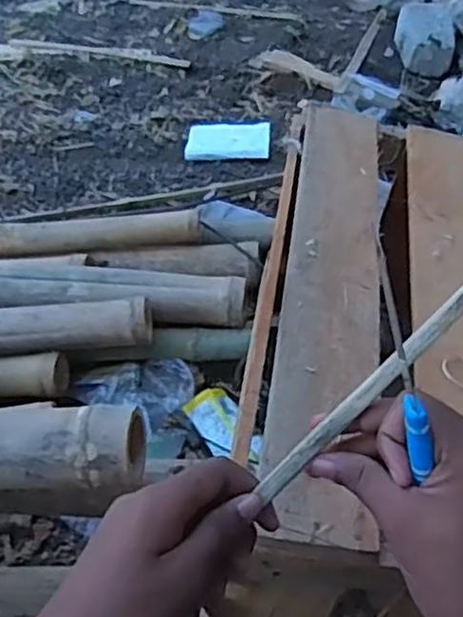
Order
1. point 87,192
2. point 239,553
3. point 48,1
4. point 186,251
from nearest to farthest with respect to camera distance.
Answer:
point 239,553 < point 186,251 < point 87,192 < point 48,1

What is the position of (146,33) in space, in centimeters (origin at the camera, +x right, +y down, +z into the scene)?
(-21.9, -73.0, 193.0)

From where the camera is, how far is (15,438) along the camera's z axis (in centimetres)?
66.7

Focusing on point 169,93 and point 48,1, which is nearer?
point 169,93

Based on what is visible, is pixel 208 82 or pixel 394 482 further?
pixel 208 82

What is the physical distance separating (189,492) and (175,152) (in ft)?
4.18

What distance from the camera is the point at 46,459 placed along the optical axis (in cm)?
66.2

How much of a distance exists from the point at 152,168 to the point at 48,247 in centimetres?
36.9

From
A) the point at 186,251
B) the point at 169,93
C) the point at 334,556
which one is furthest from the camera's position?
the point at 169,93

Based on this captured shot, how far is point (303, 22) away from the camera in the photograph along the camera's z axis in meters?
1.90

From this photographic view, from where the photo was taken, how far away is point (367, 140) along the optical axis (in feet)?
2.70

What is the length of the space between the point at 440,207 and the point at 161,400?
49.7 centimetres

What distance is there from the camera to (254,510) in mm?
354

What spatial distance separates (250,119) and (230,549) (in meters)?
1.36

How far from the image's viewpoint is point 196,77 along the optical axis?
1759 mm

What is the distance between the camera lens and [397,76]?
1714mm

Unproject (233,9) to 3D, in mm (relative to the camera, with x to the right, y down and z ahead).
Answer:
(12, -839, 2006)

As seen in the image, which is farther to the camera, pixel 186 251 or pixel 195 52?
pixel 195 52

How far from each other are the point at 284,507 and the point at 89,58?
5.233ft

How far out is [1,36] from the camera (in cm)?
195.8

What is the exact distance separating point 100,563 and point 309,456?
0.11 metres

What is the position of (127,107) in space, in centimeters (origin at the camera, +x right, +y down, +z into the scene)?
(-23.4, -46.4, 168.2)

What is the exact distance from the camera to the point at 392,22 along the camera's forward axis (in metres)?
1.87
